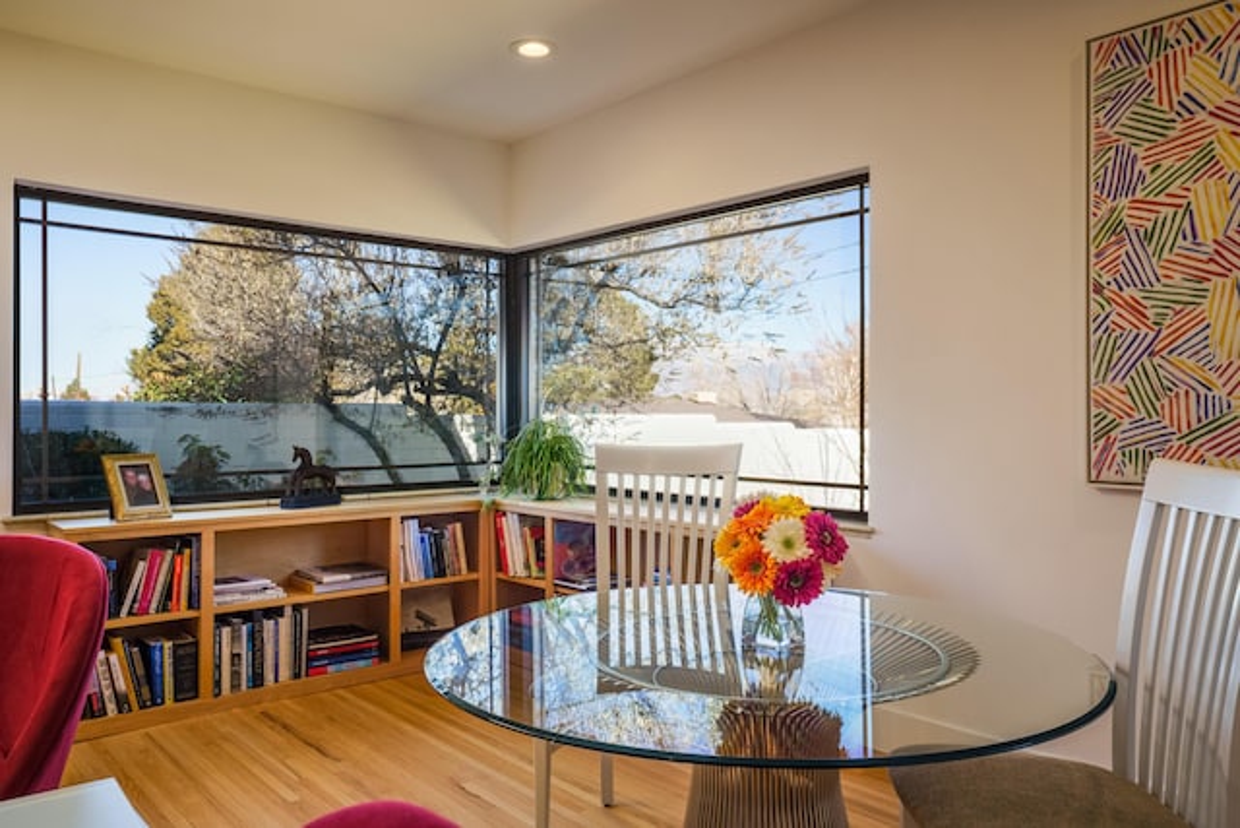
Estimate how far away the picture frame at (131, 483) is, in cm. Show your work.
Opposite edges: (101, 457), (169, 515)
Real size ≈ 34.4 cm
Apparent size = √((169 − 101)² + (515 − 457)²) = 89 px
Focal length ≈ 920 px
Depth = focal length × real size / apparent size = 920 × 34.4 / 89 = 355.6 cm
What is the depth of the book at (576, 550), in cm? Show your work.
Opposite edges: (574, 521), (573, 587)
Real size ≈ 28.8 cm
Apparent size = √((574 − 573)² + (587 − 521)²) = 66 px
Depth = focal length × real size / apparent size = 920 × 28.8 / 66 = 401.5 cm
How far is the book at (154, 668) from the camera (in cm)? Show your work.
Opposite edges: (152, 639), (155, 705)
Real size ≈ 24.4 cm
Apparent size = √((155 − 152)² + (705 − 639)²) = 66 px
Depth = focal length × real size / apparent size = 920 × 24.4 / 66 = 340.1 cm
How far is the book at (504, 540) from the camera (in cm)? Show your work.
Opposite edges: (500, 511), (506, 575)
Real size ≈ 30.2 cm
Apparent size = √((506 − 500)² + (575 − 511)²) = 64 px
Depth = focal length × real size / apparent size = 920 × 30.2 / 64 = 434.1 cm
